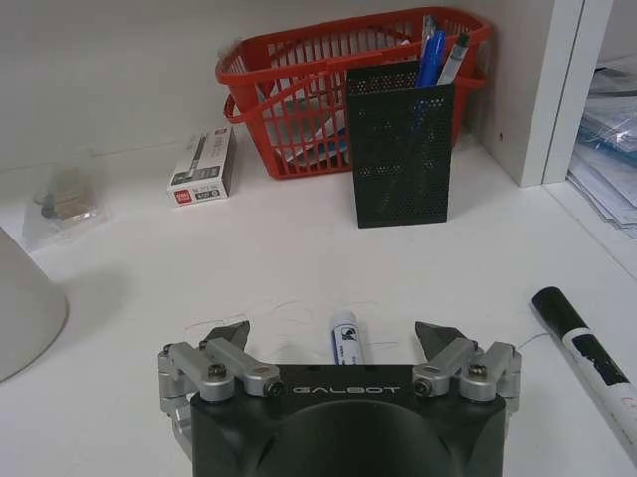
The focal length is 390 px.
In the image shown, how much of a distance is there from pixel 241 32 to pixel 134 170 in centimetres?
21.7

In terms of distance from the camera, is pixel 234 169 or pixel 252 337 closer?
pixel 252 337

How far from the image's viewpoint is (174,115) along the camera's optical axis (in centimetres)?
52.5

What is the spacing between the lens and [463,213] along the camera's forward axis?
1.045ft

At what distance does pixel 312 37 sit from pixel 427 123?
0.269m

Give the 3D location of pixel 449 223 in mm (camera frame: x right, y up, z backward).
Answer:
(109, 15, -312)

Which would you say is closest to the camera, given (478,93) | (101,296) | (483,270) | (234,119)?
(483,270)

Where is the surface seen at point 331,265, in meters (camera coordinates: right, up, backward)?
(0.014, -0.018, -0.294)

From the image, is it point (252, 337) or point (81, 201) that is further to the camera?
point (81, 201)

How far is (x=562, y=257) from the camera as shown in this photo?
10.36 inches

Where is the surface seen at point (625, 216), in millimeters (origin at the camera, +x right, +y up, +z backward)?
(222, 18, -274)

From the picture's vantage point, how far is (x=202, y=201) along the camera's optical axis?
39.9 centimetres

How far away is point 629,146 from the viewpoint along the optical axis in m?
0.303

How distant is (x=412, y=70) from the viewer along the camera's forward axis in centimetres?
30.6

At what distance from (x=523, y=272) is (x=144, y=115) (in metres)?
0.493

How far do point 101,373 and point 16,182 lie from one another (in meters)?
0.425

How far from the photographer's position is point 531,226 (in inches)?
11.54

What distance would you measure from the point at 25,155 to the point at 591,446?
69.7cm

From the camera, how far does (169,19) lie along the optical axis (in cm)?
45.6

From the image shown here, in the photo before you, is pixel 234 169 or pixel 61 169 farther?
pixel 61 169

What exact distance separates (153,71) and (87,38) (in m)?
0.081

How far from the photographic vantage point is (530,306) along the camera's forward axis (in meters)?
0.236

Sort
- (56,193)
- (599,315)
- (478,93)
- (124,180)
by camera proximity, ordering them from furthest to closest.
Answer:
(124,180), (56,193), (478,93), (599,315)
